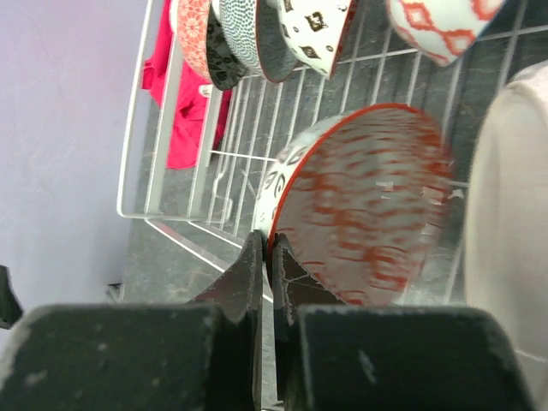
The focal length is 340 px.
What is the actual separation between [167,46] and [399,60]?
43.8 cm

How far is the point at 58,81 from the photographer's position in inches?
24.56

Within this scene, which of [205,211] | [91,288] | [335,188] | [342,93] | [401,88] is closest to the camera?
[335,188]

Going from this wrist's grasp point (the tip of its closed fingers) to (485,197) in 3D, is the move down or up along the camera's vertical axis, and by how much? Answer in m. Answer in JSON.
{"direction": "up", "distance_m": 0.021}

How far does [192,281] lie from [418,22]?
1.420ft

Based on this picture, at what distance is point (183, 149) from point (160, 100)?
15.3 cm

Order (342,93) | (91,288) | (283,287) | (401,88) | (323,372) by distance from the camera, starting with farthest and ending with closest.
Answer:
1. (91,288)
2. (342,93)
3. (401,88)
4. (283,287)
5. (323,372)

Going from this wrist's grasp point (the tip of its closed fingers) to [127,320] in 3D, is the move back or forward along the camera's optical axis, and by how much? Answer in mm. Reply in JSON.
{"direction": "back", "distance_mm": 116}

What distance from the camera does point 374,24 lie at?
29.1cm

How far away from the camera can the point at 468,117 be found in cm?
22.9

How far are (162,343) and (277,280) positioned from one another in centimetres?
6.3

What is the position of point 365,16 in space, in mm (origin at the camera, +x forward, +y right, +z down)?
(298, 82, -171)

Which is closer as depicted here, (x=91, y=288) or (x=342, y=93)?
(x=342, y=93)

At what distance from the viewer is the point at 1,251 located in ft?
2.056

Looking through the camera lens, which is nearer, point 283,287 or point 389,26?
point 283,287

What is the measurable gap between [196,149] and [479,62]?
0.361 m

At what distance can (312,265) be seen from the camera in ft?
0.584

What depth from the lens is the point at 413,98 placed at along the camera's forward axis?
259 millimetres

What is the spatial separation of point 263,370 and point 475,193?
0.453 ft

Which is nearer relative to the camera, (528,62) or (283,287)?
(283,287)

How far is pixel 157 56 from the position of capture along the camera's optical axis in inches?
22.59

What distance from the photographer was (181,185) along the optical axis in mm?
538

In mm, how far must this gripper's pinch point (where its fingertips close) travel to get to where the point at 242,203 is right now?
268

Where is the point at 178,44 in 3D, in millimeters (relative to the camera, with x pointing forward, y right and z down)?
(345, -99, -168)

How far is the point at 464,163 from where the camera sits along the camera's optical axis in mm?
229

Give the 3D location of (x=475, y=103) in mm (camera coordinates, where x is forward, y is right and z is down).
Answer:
(226, 138, -71)

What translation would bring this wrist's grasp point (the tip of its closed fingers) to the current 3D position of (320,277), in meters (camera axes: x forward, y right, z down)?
(0.031, 0.027, 0.022)
